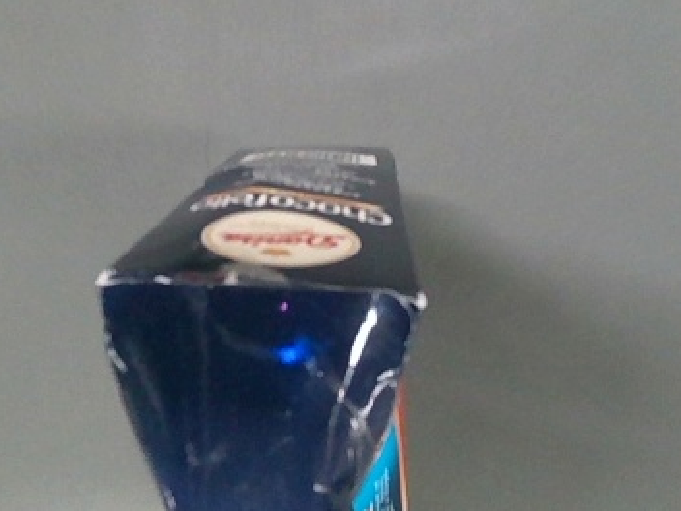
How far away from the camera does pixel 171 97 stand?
320 mm

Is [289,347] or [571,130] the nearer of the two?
[289,347]

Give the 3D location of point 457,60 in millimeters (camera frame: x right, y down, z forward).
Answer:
(48, -80, 310)

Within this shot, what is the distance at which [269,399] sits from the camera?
0.124m

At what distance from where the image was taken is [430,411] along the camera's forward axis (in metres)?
0.349

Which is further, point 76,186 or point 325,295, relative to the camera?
point 76,186

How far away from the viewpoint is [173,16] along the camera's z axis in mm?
312

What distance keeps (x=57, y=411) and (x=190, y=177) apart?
135mm

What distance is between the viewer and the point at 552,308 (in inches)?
13.22

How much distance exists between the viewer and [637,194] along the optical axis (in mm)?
320

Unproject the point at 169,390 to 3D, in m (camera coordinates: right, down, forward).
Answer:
(-0.028, 0.022, 0.124)

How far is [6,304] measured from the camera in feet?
1.143

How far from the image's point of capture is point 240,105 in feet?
1.047

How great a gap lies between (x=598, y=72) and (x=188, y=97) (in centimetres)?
17.2

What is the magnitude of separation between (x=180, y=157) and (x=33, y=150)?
0.067 metres

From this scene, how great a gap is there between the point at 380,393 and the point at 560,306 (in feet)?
0.743

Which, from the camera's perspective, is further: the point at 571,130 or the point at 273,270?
the point at 571,130

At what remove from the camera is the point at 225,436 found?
12.4cm

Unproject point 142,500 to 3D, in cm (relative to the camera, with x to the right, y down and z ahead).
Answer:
(-9.8, 12.1, 36.9)

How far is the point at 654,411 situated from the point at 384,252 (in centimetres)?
25.5
